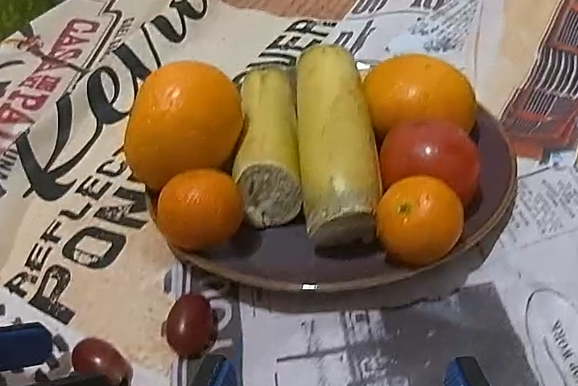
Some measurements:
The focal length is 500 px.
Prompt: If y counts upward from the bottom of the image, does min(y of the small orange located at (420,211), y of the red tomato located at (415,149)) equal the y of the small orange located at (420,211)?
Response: yes

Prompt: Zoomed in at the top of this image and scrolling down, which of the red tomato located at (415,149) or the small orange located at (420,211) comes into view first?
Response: the red tomato

